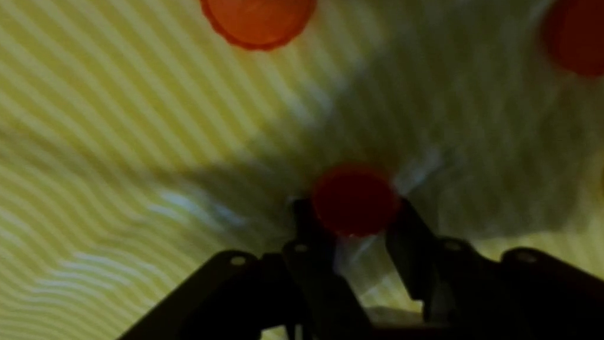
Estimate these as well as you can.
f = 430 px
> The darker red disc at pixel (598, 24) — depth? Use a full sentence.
The z-distance from the camera to the darker red disc at pixel (598, 24) is 12.2cm.
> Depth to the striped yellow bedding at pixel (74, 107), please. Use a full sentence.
Relative to the camera, the striped yellow bedding at pixel (74, 107) sits at a depth of 13.8cm.
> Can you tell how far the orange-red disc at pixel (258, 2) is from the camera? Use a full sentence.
The depth at the orange-red disc at pixel (258, 2) is 11.8cm.
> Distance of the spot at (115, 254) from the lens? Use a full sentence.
The depth at the spot at (115, 254) is 17.4cm.
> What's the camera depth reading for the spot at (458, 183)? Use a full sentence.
Relative to the camera, the spot at (458, 183) sits at a depth of 15.4cm.
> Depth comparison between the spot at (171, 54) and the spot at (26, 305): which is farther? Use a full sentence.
Comparing the spot at (171, 54) with the spot at (26, 305), the object at greater depth is the spot at (26, 305).
